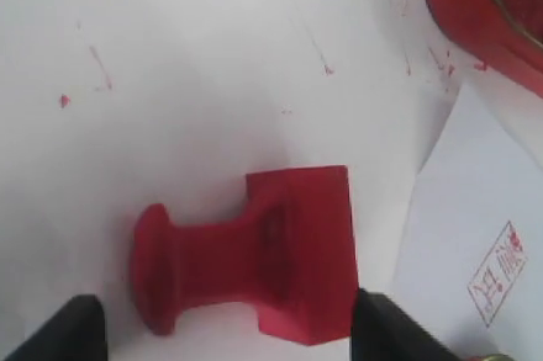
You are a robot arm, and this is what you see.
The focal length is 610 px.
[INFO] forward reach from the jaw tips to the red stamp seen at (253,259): 0.04 meters
